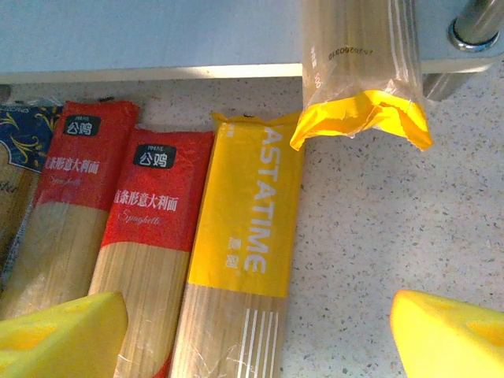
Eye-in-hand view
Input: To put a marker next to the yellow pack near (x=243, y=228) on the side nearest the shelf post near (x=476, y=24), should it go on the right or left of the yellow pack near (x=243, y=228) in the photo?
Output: Right.
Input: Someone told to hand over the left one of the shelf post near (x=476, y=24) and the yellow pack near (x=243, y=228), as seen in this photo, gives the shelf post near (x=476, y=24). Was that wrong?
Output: Yes.
